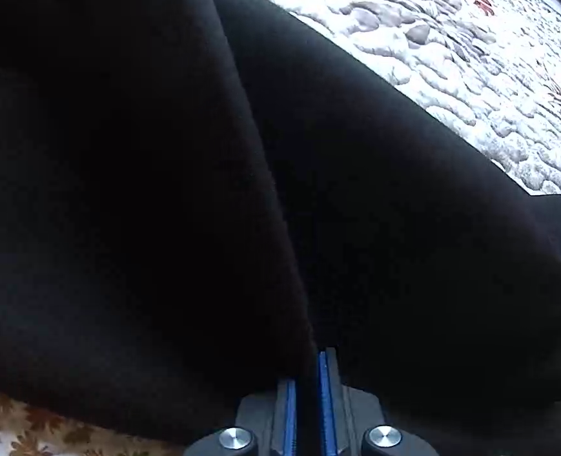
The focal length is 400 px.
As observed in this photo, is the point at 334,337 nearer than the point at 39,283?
No

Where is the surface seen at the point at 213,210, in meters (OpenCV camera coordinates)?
(-0.018, -0.005, 0.104)

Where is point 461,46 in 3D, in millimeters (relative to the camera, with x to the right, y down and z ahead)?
(127, -134, 244)

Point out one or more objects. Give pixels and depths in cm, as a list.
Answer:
- flowered quilt (436, 13): 25.1 cm

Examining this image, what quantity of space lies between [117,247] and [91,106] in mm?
44

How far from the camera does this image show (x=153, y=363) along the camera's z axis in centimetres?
10.2

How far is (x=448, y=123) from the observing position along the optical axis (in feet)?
0.659

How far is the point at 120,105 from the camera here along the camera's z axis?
106 mm

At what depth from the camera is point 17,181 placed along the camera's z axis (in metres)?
0.103

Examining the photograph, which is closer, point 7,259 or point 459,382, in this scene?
point 7,259

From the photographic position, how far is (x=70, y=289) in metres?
0.100

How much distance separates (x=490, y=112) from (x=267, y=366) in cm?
21.4

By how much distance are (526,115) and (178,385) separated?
284 millimetres

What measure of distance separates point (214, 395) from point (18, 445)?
0.209 feet

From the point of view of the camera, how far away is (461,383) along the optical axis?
135 mm

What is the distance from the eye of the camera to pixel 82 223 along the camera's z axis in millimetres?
109

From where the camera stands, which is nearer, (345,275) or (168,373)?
(168,373)

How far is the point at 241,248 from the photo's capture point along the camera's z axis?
0.105 metres
